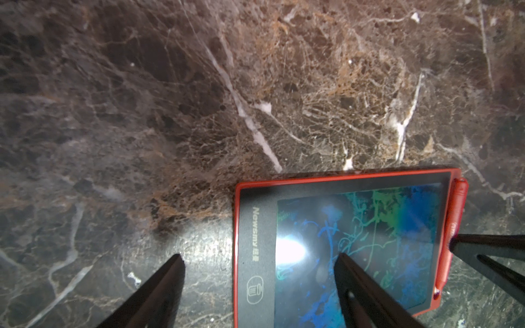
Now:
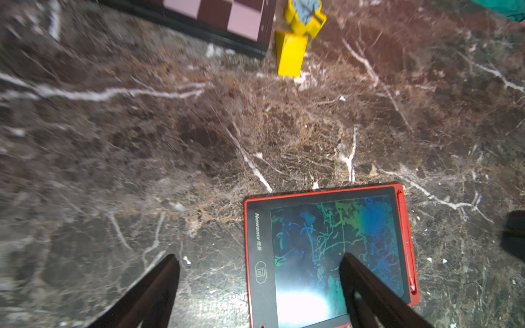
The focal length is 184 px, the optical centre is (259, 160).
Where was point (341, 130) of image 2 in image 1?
[402, 76]
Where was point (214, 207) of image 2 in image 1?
[181, 195]
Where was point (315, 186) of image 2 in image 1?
[347, 165]
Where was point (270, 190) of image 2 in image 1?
[278, 169]
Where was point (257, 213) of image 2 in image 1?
[256, 207]
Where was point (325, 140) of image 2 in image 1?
[376, 90]
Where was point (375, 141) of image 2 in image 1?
[443, 100]
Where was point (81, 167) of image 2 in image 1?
out of view
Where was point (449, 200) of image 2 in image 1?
[502, 188]
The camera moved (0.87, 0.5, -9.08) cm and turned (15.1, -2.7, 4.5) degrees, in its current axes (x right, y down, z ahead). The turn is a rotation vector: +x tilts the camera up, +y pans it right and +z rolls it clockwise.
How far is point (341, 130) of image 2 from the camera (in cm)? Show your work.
In image 1: (402, 76)
Lens distortion: small
Corrected for the turn = (402, 76) rotated by (-15.1, 2.7, -4.5) degrees = (398, 117)
Parallax in x = 398 - 341 = 57 px
Pixels from centre = 398 - 259 = 139 px
Depth = (focal length * move right - pixels from centre * move ahead) / parallax = (184 * 0.87 - 139 * (-9.08)) / 57 = (160.08 - (-1262.12)) / 57 = 1422.2 / 57 = 25.0 cm
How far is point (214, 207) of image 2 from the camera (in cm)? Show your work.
In image 1: (181, 195)
Lens distortion: small
Corrected for the turn = (181, 195) rotated by (-15.1, 2.7, -4.5) degrees = (189, 254)
Parallax in y = 254 - 207 = 47 px
Pixels from centre = 254 - 160 = 94 px
Depth = (focal length * move down - pixels from centre * move ahead) / parallax = (184 * 0.5 - 94 * (-9.08)) / 47 = (92 - (-853.52)) / 47 = 945.52 / 47 = 20.1 cm
